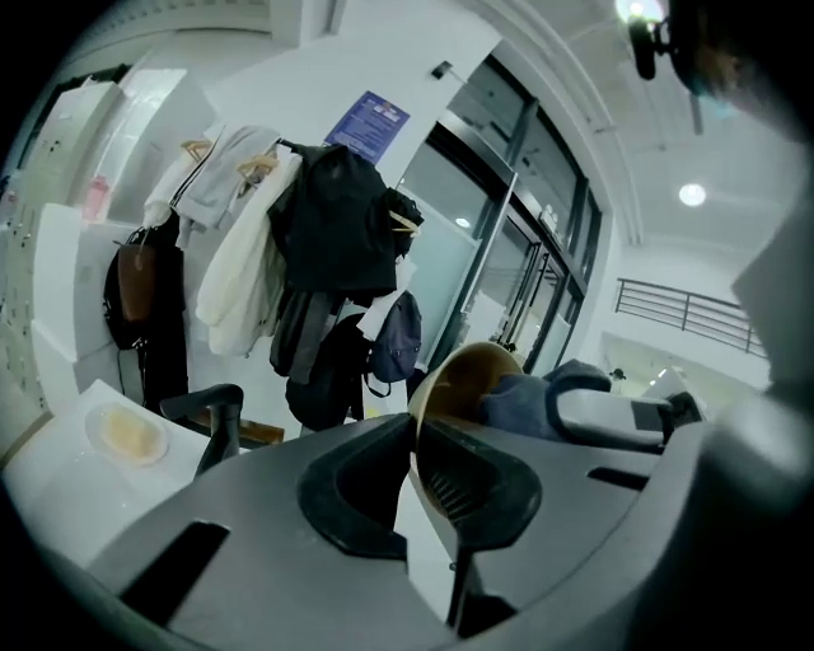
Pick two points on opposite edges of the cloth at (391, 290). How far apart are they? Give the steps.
Real size ≈ 35.3 cm
Edges: (364, 335), (410, 261)
Size in pixels = √((410 − 364)² + (335 − 261)²) = 87 px
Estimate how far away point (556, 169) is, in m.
1.940
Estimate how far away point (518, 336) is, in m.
2.021
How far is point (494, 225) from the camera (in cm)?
153.9
